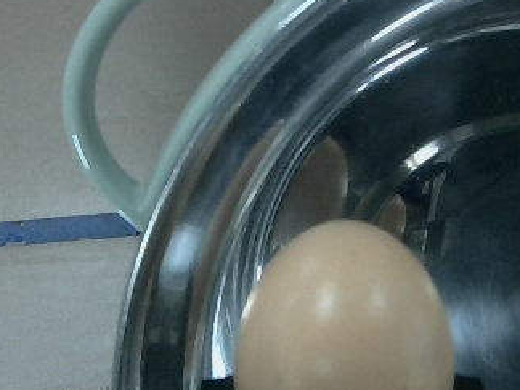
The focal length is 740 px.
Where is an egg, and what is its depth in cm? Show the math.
Position in the image: (344, 353)
Edge pixels: (235, 370), (453, 370)
Span in pixels = 453 − 235 = 218 px
Real span ≈ 4.2 cm
Depth = focal length × real span ÷ span in pixels = 740 × 4.2 ÷ 218 = 14.3 cm
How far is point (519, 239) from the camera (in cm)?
25.1
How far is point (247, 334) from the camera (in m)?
0.144
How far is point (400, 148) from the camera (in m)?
0.238
